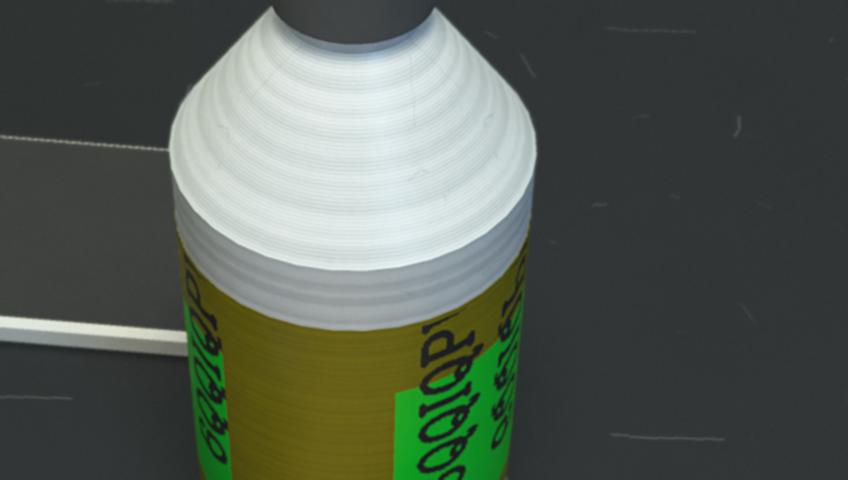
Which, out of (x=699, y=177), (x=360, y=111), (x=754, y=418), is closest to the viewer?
(x=360, y=111)

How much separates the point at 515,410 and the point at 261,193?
140 millimetres

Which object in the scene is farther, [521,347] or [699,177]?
[699,177]

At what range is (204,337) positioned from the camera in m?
0.363

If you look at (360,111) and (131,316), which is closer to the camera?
(360,111)

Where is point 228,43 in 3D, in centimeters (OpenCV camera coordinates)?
(-5.8, -5.8, 54.8)

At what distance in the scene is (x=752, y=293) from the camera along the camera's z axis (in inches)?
18.91

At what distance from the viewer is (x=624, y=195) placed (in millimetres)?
505

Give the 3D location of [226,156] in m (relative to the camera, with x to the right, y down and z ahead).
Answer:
(-0.036, -0.015, 0.334)

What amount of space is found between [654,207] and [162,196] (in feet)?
0.433

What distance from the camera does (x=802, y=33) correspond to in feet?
1.832

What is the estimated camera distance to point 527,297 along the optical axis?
477 millimetres

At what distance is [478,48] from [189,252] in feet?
0.705

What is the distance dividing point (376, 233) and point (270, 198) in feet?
0.065

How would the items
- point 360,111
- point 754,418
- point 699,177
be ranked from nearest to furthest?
point 360,111
point 754,418
point 699,177

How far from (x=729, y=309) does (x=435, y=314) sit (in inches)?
6.06

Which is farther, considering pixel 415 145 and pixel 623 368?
pixel 623 368

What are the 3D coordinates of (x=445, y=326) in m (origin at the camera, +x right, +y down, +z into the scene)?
(0.004, 0.016, 0.346)

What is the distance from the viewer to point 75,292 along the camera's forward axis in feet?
1.519

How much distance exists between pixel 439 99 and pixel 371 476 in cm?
8.4

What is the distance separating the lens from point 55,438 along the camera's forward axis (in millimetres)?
440

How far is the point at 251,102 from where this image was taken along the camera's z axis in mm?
331

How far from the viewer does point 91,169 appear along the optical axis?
1.624ft
